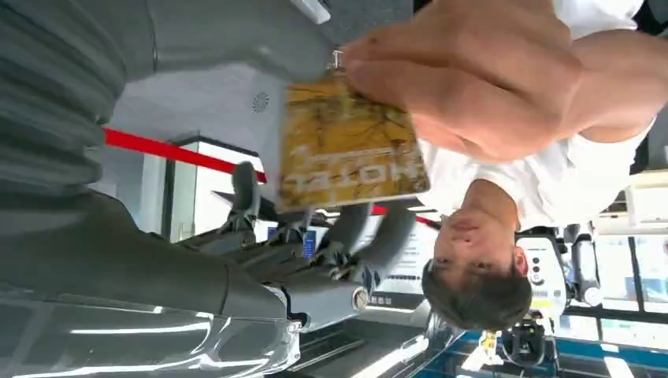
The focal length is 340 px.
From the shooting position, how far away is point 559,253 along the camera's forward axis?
160.7 centimetres

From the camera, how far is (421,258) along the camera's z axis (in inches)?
303.02

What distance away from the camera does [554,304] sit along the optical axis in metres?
1.579
